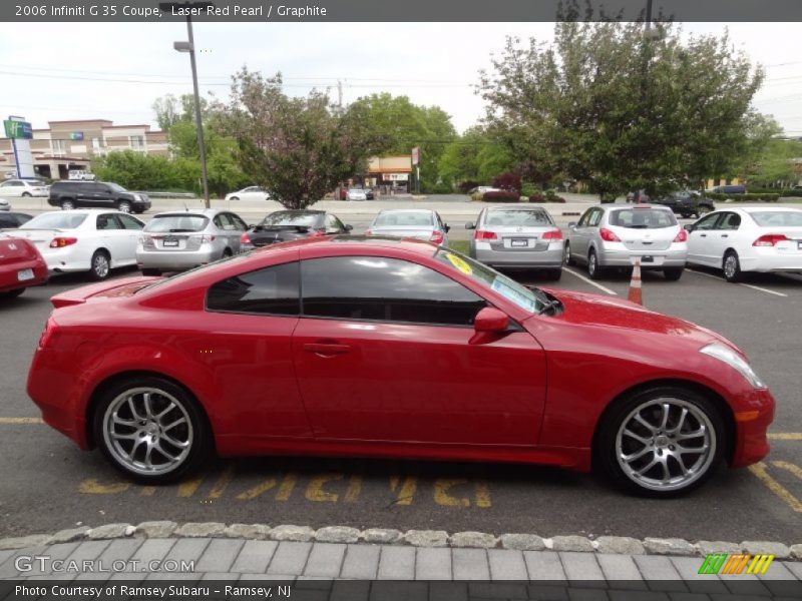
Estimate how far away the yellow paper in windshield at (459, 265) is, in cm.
372.3
